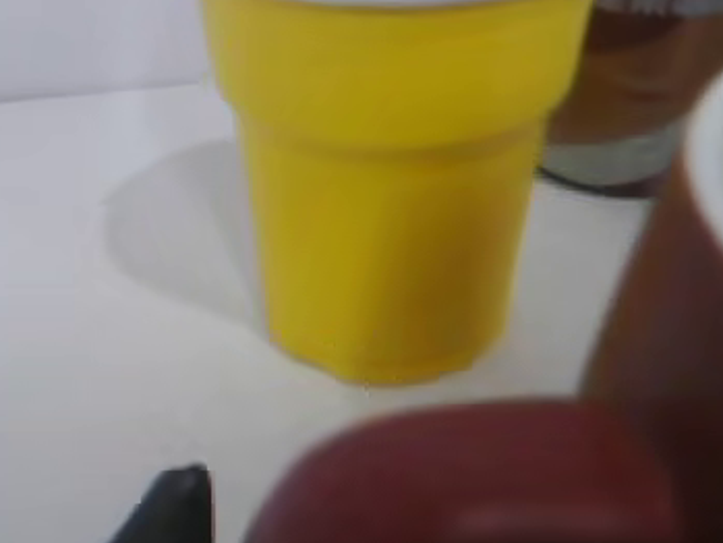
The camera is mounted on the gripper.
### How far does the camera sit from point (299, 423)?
About 7.0 inches.

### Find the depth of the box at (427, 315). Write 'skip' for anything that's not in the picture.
skip

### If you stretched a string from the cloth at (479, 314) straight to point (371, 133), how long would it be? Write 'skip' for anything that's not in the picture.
skip

